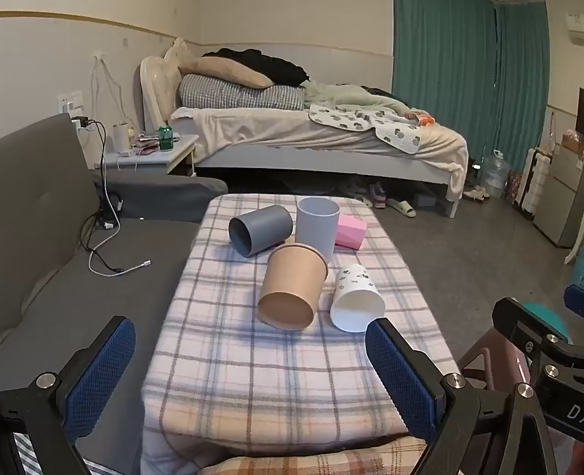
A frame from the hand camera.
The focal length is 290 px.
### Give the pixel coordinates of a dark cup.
(259, 229)

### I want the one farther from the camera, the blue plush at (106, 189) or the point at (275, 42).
blue plush not found

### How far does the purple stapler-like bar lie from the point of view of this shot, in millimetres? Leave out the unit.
not found

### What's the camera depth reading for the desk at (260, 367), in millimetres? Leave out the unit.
316

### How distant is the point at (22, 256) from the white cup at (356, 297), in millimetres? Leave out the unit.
823

